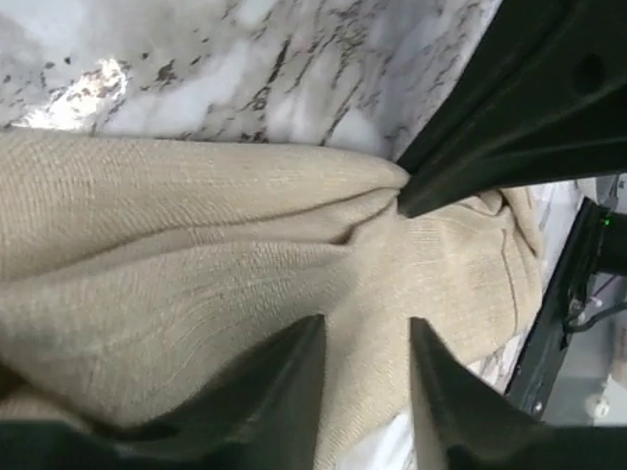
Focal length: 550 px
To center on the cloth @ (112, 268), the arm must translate left.
